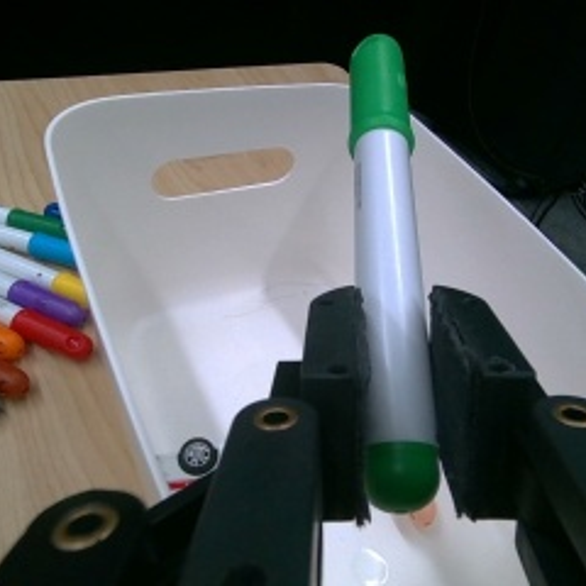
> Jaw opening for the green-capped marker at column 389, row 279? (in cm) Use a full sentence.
Side to side, the width of the green-capped marker at column 389, row 279 is about 1.4cm.
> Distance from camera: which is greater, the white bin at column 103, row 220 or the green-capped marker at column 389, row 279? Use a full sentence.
In this photo, of the white bin at column 103, row 220 and the green-capped marker at column 389, row 279, the more distant one is the white bin.
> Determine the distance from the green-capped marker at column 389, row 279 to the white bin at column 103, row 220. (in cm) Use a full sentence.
The real-world distance between the green-capped marker at column 389, row 279 and the white bin at column 103, row 220 is approximately 21.3cm.
